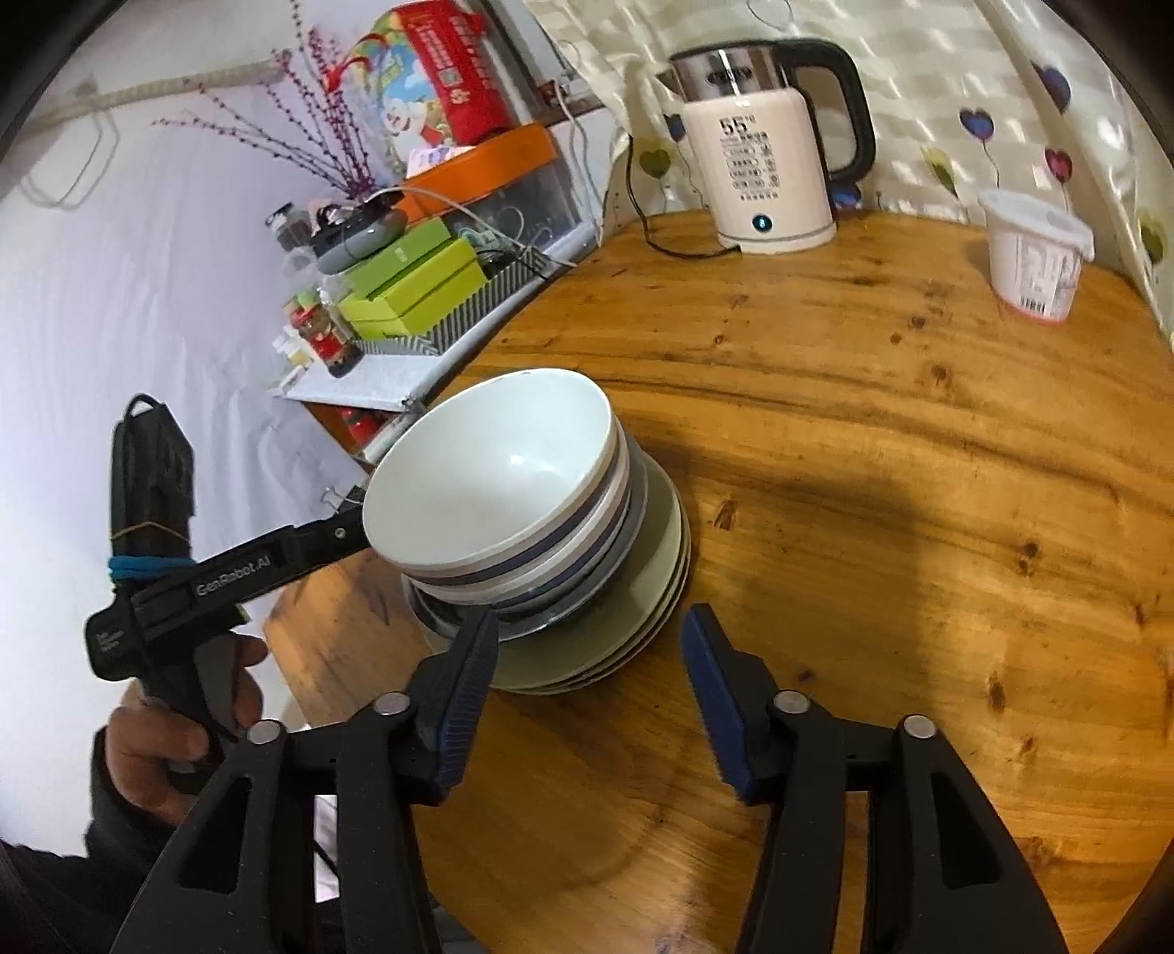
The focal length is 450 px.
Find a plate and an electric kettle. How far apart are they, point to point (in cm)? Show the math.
Plate: at (572, 647), depth ≈ 18.1 cm
Electric kettle: at (760, 177), depth ≈ 33.4 cm
Gap in the image plane ≈ 41.5 cm
Depth gap = 33.4 - 18.1 = 15.3 cm
Distance = √(gap in the image plane² + depth gap²) = √(41.5² + 15.3²) = 44.2 cm
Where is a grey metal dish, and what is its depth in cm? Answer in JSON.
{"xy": [442, 617], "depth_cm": 17.6}
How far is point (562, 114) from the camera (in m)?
0.546
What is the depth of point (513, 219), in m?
0.615
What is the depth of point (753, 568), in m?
0.208
